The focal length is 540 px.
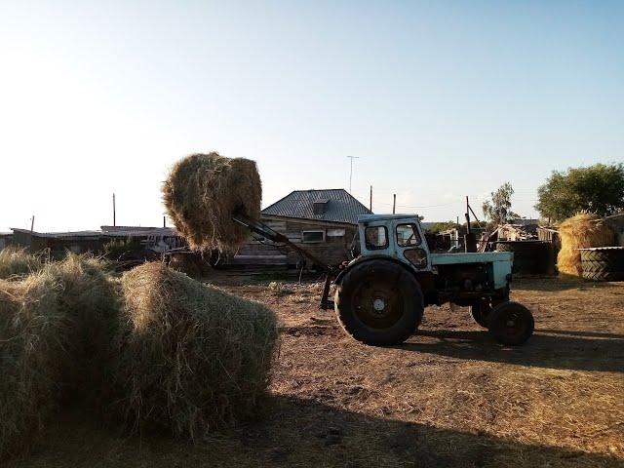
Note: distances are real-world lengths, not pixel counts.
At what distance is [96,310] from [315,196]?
27.5 meters

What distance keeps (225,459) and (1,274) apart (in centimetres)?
292

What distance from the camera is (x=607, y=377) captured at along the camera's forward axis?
6.42 metres

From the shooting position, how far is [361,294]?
891 cm

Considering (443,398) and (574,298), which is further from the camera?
(574,298)

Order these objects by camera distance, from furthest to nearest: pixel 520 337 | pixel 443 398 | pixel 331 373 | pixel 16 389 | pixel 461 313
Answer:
pixel 461 313 → pixel 520 337 → pixel 331 373 → pixel 443 398 → pixel 16 389

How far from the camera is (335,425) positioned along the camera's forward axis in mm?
4945

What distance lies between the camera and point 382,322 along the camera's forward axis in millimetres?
8859

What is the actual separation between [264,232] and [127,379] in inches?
203

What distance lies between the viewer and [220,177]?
29.8ft

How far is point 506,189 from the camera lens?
170 ft

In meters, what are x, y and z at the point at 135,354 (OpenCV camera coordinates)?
(-1.44, 0.98, 4.37)

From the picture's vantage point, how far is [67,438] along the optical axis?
421cm

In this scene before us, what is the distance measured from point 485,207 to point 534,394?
165 ft

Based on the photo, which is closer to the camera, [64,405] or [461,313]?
[64,405]

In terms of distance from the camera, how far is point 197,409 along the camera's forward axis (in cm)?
437

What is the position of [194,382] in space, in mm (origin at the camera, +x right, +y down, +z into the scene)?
(-978, 1237, 4473)

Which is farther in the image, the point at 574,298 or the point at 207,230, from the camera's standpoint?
the point at 574,298

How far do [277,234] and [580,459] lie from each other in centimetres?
617

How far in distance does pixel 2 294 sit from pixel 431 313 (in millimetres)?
9616

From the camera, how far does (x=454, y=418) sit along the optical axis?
5.13m

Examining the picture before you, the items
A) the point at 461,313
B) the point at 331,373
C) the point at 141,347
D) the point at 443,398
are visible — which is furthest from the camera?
the point at 461,313

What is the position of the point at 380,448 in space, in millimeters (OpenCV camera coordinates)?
(564, 1765, 4414)
